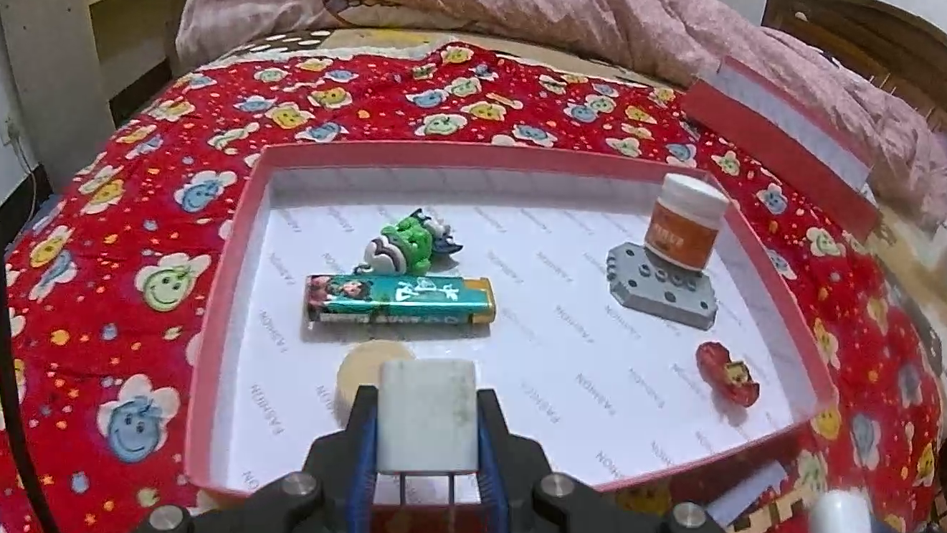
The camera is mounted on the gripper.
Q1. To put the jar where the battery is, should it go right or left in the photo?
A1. left

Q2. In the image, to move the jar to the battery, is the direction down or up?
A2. down

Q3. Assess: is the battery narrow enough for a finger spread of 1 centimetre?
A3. no

